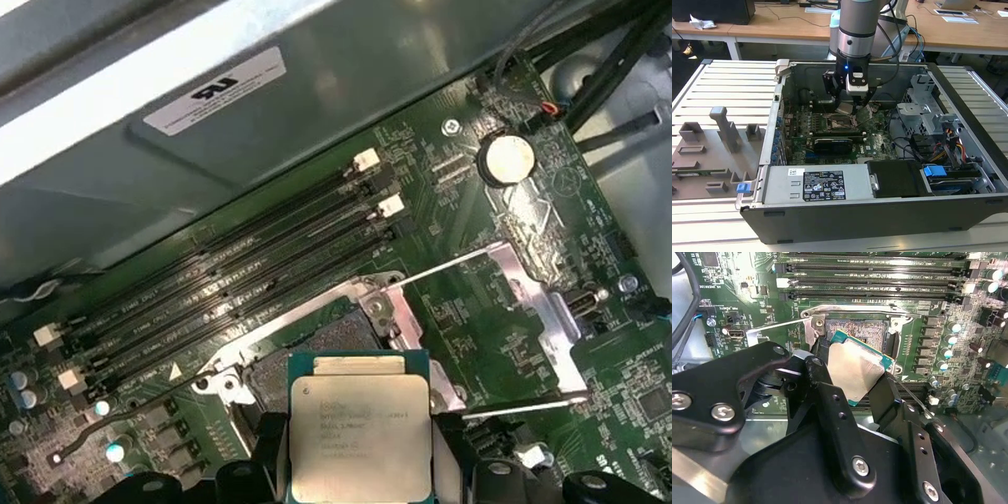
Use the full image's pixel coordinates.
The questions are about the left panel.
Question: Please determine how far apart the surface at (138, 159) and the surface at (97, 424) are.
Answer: 15.3cm

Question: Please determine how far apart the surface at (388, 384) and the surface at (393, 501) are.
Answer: 3.5cm

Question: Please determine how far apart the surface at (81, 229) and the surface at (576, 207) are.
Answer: 19.2cm

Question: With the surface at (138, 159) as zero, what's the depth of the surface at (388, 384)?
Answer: 4.1cm

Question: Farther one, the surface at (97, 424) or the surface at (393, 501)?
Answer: The surface at (97, 424)

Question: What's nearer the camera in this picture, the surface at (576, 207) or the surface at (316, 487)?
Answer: The surface at (316, 487)

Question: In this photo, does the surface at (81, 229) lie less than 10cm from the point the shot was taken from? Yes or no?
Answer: No

